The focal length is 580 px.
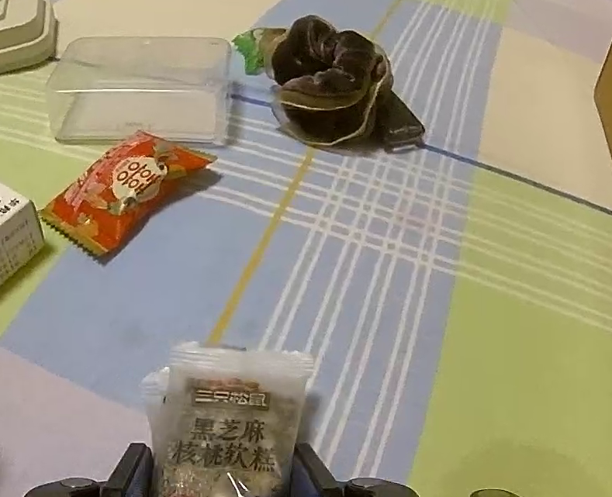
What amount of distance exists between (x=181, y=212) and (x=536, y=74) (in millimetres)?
254

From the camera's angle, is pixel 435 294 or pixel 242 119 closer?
pixel 435 294

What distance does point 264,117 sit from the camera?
0.285m

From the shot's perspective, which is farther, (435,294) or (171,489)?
(435,294)

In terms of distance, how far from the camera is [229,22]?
34.9 centimetres

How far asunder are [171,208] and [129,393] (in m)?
0.087

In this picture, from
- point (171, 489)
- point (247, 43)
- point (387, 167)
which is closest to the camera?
point (171, 489)

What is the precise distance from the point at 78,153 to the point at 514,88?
252mm

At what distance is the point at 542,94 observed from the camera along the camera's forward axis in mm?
334

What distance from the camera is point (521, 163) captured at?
284 mm

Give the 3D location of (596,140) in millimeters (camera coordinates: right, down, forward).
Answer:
(172, -67, 310)

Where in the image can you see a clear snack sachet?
(220, 481)

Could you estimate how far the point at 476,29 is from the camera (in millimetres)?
381

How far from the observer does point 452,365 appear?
0.201 meters

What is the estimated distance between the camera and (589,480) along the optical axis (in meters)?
0.175

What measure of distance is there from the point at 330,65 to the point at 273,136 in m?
0.044

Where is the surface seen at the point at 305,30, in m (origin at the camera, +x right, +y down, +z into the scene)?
(0.002, -0.107, 0.272)

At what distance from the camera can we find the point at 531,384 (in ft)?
0.652
